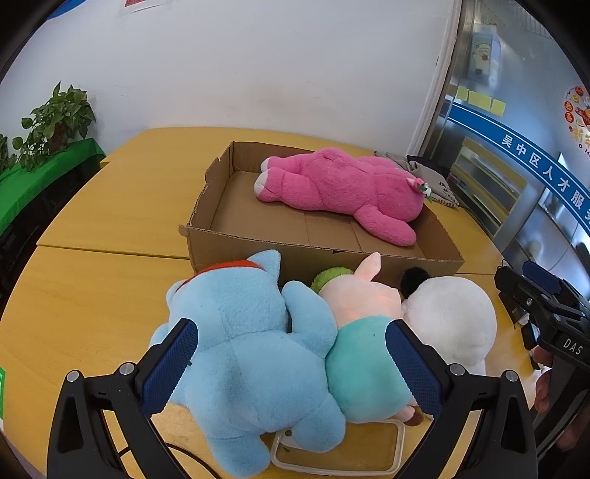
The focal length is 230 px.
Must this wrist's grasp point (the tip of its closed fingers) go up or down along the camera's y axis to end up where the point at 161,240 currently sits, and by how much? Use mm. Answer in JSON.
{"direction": "up", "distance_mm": 58}

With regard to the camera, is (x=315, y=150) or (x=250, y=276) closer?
(x=250, y=276)

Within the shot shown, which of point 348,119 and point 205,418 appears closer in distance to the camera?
point 205,418

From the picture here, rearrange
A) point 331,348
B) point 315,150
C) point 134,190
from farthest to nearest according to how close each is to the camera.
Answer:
point 315,150 → point 134,190 → point 331,348

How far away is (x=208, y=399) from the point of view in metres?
0.130

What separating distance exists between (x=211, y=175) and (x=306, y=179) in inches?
7.19

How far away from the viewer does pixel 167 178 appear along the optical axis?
47.4 cm

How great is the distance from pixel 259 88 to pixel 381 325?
3.191 feet

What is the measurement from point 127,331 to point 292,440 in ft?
0.754

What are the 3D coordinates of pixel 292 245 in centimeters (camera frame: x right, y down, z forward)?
(0.1, -0.9, 25.2)

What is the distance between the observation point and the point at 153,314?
0.801 ft

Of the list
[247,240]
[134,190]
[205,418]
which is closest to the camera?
[205,418]

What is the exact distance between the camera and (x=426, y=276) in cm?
27.6

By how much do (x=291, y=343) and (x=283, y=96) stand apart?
3.174ft

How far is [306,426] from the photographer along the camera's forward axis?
13.8cm

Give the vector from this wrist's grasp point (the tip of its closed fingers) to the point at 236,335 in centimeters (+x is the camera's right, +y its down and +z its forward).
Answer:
(-4.2, 2.9, 3.5)

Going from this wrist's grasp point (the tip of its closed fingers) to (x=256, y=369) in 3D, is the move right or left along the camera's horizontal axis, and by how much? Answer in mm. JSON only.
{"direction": "left", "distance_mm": 25}

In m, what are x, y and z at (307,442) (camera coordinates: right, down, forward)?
(0.013, 0.151, 0.134)

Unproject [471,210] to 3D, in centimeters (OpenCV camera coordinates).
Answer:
(79.6, -19.0, 75.6)

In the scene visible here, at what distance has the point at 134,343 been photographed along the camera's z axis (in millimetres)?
209

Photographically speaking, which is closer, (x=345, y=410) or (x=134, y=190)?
(x=345, y=410)

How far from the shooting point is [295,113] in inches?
33.66

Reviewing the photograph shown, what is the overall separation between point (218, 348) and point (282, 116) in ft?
3.202

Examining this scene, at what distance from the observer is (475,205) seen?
73.5cm

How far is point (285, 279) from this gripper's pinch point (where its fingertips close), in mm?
169

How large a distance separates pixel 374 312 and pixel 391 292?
0.038m

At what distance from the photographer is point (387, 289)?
0.234 m
